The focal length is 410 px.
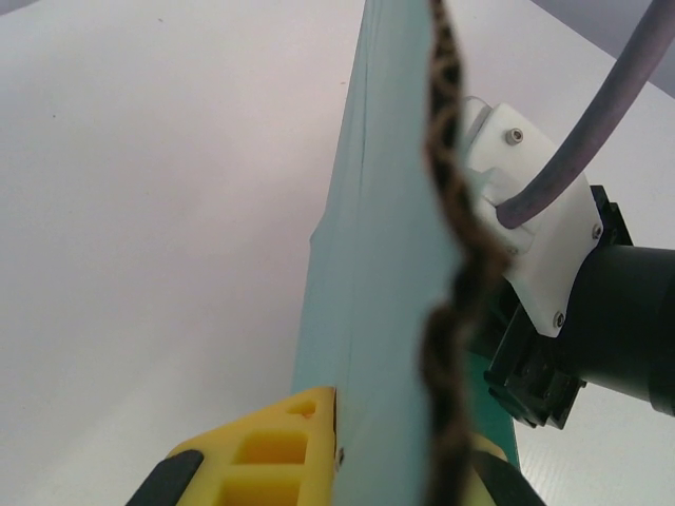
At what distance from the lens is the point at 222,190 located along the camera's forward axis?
0.313 m

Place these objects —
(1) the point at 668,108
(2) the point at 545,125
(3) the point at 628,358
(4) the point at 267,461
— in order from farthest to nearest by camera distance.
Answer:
(1) the point at 668,108 → (2) the point at 545,125 → (3) the point at 628,358 → (4) the point at 267,461

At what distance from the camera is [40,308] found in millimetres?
249

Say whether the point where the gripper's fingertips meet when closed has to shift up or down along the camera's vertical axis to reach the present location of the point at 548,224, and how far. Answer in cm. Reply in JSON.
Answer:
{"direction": "up", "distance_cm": 4.5}

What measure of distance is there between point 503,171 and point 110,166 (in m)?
0.275

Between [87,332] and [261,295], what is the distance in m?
0.108

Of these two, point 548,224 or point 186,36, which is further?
point 186,36

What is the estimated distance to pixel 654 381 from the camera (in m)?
0.135

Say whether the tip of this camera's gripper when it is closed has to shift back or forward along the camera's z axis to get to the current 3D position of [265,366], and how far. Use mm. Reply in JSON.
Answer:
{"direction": "forward", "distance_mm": 172}

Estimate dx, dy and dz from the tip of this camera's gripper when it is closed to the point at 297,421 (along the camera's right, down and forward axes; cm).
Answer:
(-0.8, -0.4, -1.9)

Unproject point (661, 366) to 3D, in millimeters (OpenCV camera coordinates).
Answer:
(106, 37, 133)

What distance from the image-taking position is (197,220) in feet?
0.978

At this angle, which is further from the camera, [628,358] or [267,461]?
[628,358]

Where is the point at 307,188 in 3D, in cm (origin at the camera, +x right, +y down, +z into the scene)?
(-2.1, -5.2, 33.2)

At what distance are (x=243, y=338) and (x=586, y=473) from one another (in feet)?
0.832

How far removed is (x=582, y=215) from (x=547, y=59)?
0.431m

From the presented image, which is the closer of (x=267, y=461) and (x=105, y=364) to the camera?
(x=267, y=461)

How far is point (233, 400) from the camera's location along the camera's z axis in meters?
0.253

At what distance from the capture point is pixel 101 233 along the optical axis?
278mm

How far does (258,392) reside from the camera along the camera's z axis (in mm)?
258

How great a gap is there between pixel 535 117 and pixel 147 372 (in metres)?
0.435

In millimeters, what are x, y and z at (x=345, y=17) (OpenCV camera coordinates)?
(12, -250, 436)

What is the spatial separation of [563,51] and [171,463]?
0.609 metres

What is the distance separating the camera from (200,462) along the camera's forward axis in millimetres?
62

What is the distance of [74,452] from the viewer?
223 mm

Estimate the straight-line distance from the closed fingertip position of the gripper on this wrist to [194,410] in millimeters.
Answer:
184

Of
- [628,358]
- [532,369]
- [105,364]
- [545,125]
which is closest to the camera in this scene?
[628,358]
